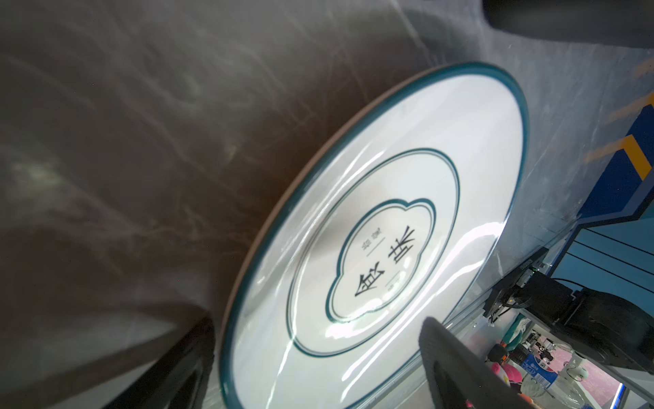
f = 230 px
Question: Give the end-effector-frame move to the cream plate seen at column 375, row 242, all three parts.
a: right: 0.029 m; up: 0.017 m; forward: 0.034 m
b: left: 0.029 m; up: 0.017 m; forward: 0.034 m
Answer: a

